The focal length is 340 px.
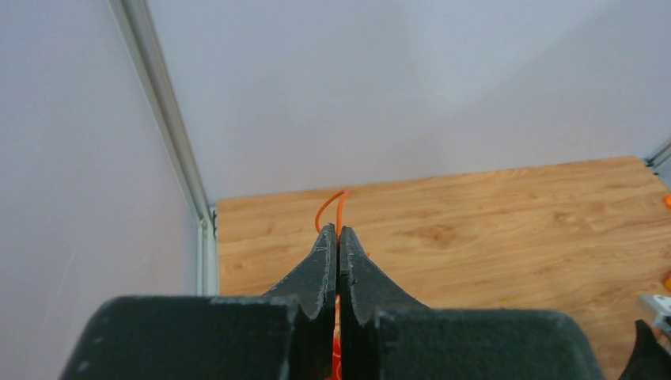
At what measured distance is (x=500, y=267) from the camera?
2.205 ft

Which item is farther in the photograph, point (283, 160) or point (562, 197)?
point (562, 197)

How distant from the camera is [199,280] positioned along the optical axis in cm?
60.5

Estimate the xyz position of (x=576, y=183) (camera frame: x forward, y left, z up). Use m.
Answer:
(0.846, -0.586, 0.025)

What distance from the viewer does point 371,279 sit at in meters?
0.089

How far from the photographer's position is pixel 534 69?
598mm

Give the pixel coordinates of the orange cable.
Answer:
(339, 214)

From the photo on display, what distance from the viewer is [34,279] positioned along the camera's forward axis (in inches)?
7.77

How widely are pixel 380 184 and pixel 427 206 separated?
0.366 ft

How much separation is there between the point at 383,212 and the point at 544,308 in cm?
34.8

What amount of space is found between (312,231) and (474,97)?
0.392 m

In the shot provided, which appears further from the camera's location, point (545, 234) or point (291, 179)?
point (545, 234)

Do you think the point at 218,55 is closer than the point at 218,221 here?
Yes

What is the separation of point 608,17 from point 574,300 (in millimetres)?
500

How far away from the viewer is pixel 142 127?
0.413 meters

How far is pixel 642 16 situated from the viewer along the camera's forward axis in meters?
0.560

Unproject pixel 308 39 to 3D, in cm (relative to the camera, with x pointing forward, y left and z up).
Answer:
(46.1, 4.4, 20.8)

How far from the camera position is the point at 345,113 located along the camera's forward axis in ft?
1.909
